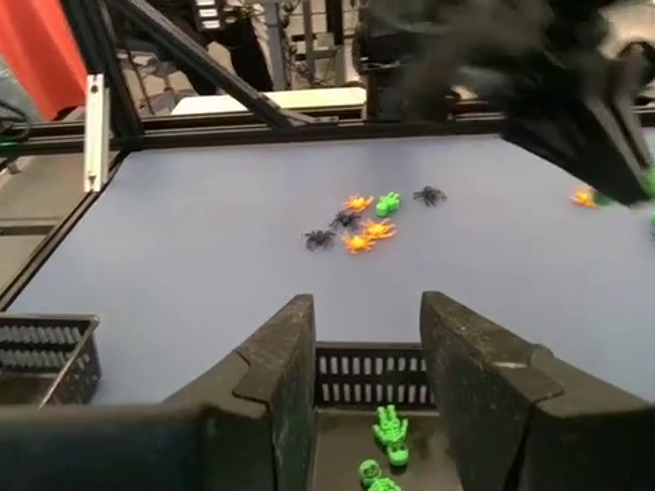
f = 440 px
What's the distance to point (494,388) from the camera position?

About 6.8 cm from the camera.

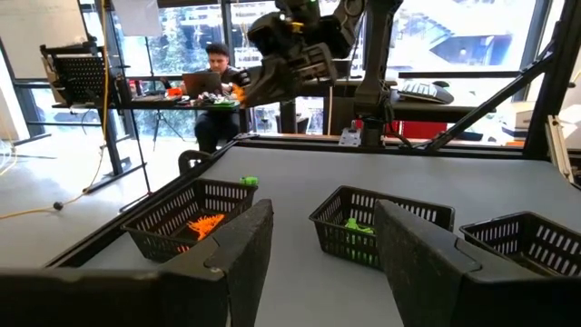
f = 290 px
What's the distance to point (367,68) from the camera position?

About 65.7 cm from the camera.

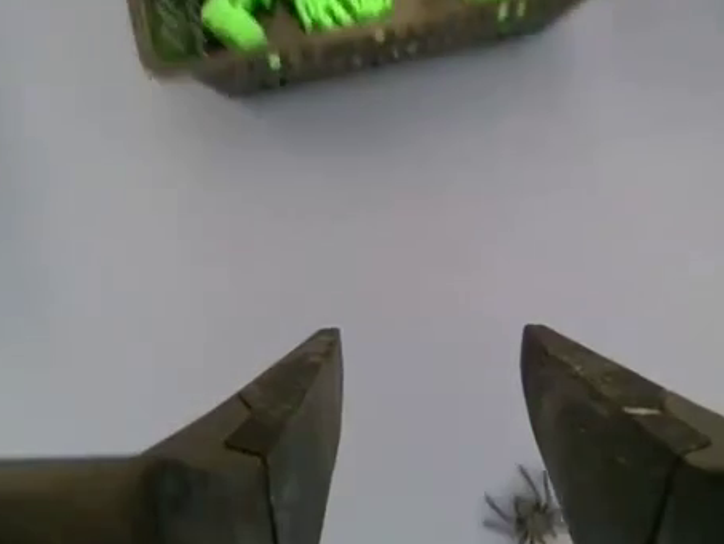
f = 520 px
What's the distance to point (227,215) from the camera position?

About 20.0 cm from the camera.

